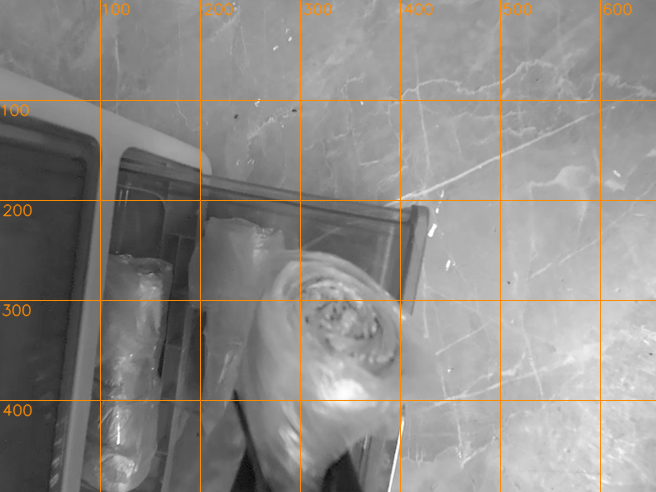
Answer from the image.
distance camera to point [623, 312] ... 18 cm
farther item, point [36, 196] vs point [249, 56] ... point [249, 56]
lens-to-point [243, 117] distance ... 20 cm
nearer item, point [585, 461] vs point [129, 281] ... point [129, 281]
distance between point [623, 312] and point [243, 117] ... 20 cm
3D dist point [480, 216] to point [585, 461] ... 11 cm
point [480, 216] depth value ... 19 cm
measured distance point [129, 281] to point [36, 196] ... 6 cm
